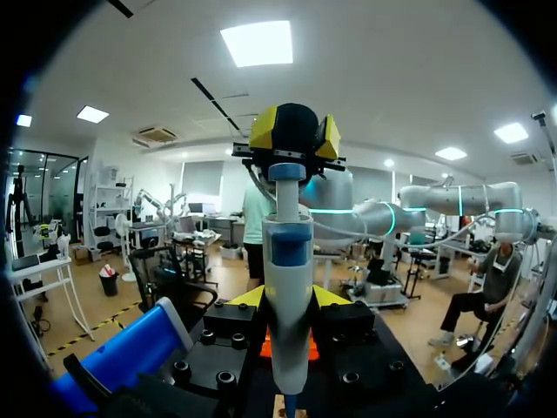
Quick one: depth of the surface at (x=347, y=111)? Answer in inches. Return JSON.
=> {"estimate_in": 92.3}
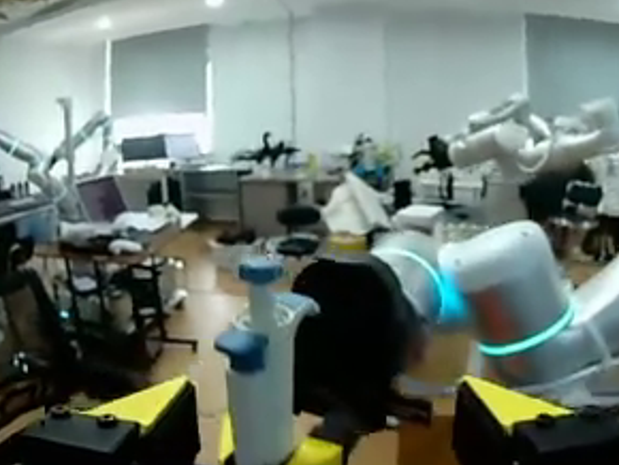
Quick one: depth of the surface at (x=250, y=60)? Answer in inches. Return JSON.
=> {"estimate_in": 197.8}
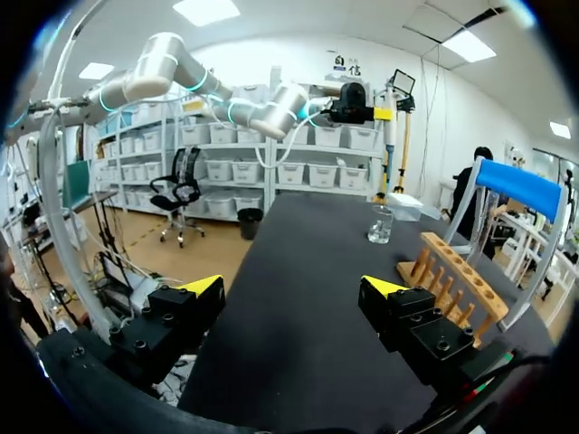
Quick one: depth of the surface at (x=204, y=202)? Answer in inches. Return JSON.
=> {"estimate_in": 82.8}
